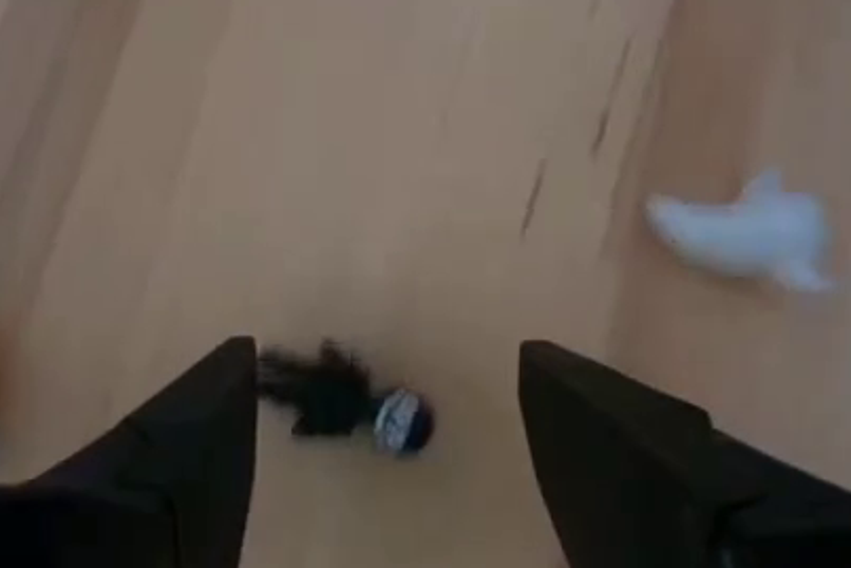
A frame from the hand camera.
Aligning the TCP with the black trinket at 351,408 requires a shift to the left.
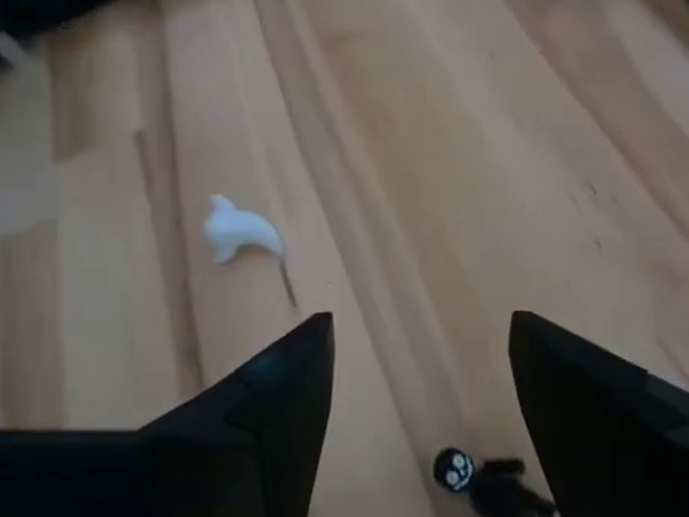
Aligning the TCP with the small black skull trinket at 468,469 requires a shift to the right.
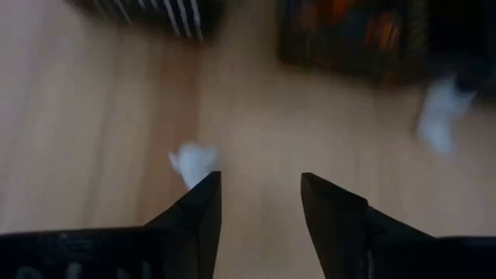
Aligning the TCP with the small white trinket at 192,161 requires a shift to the left.
